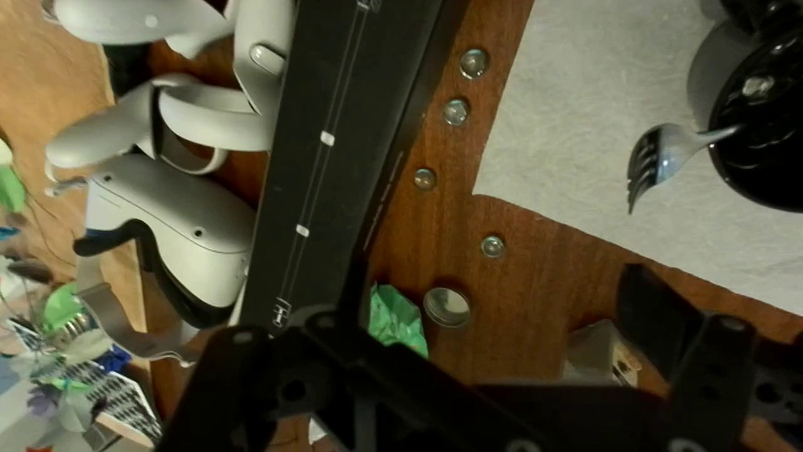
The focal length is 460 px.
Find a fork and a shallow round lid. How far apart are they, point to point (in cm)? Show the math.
Fork: at (667, 153), depth ~ 18.0 cm
Shallow round lid: at (446, 307), depth ~ 41.4 cm
Gap in the image plane ~ 12.1 cm
Depth gap = 41.4 - 18.0 = 23.4 cm
Total distance = sqrt(gap in the image plane**2 + depth gap**2) = sqrt(12.1**2 + 23.4**2) = 26.3 cm
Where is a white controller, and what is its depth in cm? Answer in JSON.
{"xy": [220, 128], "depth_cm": 32.0}
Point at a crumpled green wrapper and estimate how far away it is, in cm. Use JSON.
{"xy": [396, 316], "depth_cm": 41.7}
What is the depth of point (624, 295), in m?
0.156
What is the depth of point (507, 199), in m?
0.348
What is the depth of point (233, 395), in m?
0.088
